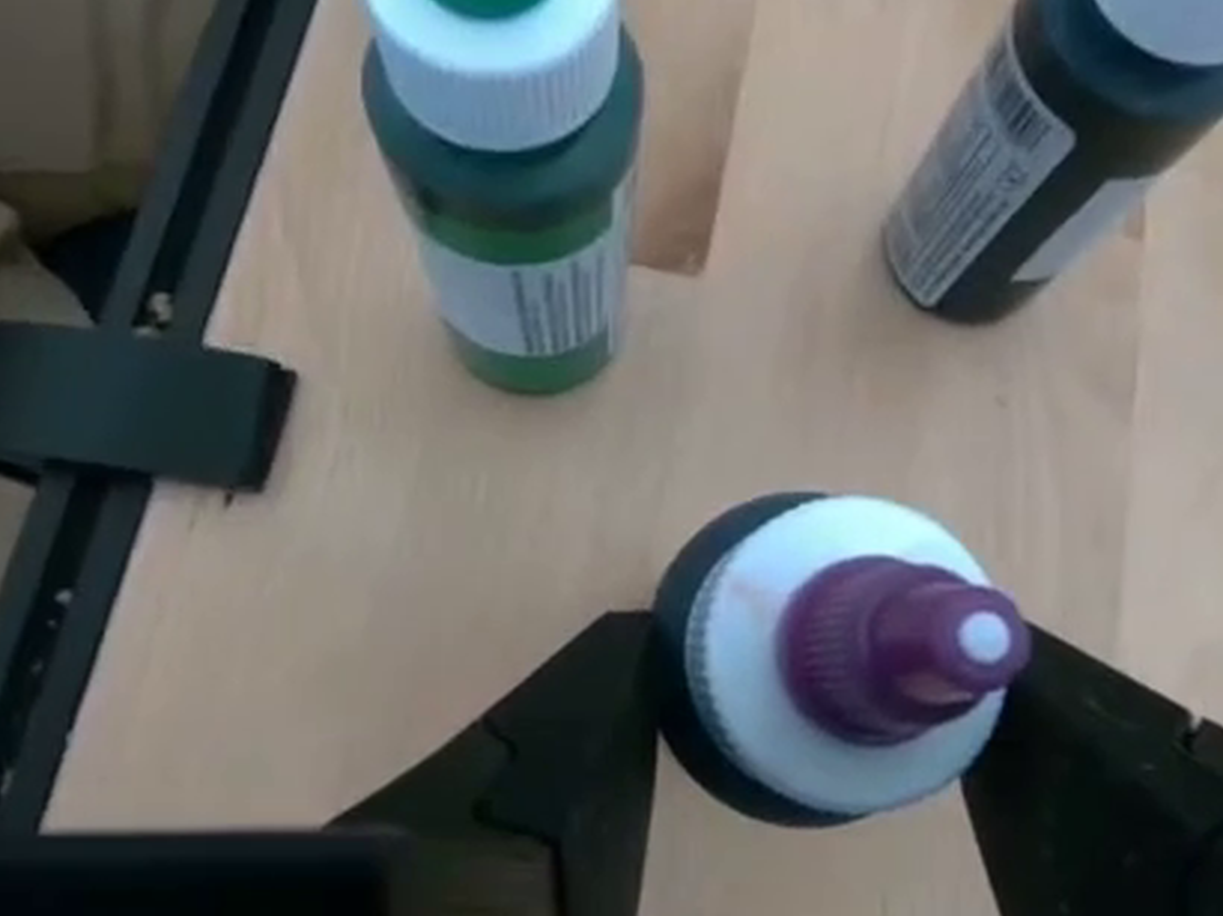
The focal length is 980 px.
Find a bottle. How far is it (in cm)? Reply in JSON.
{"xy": [1126, 61], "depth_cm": 12.8}
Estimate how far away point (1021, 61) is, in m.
0.139
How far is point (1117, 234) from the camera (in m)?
0.215
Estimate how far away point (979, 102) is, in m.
0.153
